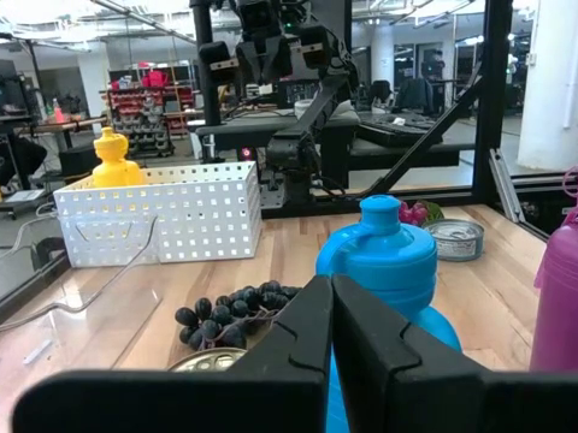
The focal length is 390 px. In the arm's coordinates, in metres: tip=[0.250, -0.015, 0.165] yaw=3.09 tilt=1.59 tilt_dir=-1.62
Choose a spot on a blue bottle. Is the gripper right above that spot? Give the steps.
Blue bottle: pixel (379, 250)
Going straight down, the gripper lands: below the image
Gap right in the image ~ 0.026 m
Gap up in the image ~ 0.063 m
Image right, in the arm's axes = (cos(yaw), sin(yaw)) = (cos(3.09), sin(3.09)) = (-0.999, 0.052)
Image up, in the arm's axes = (-sin(yaw), cos(yaw)) = (-0.052, -0.999)
Move = gap right * image right + gap up * image up = 0.026 * (-0.999, 0.052) + 0.063 * (-0.052, -0.999) = (-0.029, -0.062) m
Target = tip + move = (0.250, -0.015) + (-0.029, -0.062) = (0.221, -0.077) m
Distance to move = sqrt((-0.029)**2 + (-0.062)**2) = 0.068 m
Lined up (within 0.02 m)? 0.068 >= 0.02, so no
